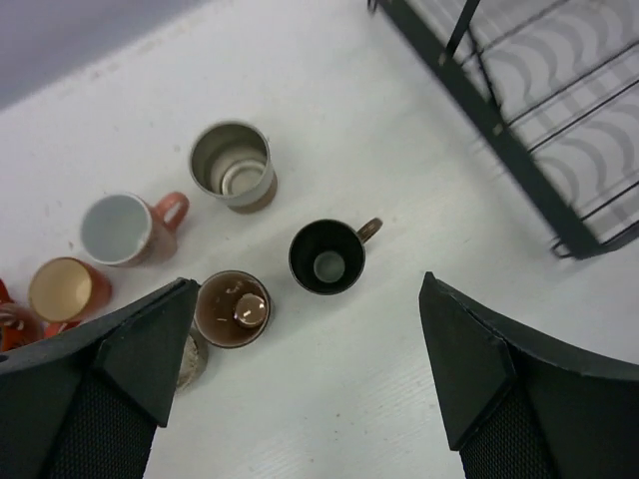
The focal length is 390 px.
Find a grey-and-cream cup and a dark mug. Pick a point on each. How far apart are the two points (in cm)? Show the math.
Grey-and-cream cup: at (230, 162), depth ~ 41.7 cm
Dark mug: at (326, 253), depth ~ 41.5 cm
Difference across the image ~ 14.3 cm
Depth difference = 41.7 - 41.5 = 0.2 cm
Straight-line distance = sqrt(difference across the image**2 + depth difference**2) = sqrt(14.3**2 + 0.2**2) = 14.3 cm
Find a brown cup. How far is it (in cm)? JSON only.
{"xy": [70, 289], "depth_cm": 37.1}
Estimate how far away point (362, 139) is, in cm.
44.2
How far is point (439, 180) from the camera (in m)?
0.429
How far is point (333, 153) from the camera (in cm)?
44.0
